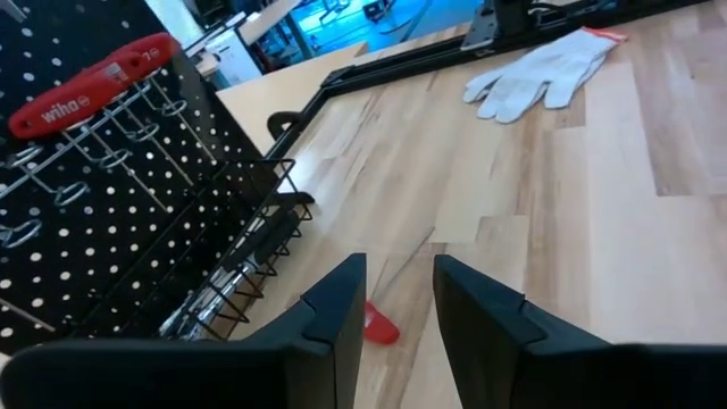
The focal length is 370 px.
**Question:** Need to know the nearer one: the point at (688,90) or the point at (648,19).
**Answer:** the point at (688,90)

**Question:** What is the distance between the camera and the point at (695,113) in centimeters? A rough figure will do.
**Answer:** 32 centimeters

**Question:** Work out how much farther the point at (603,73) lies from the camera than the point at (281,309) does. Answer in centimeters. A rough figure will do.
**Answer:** 6 centimeters

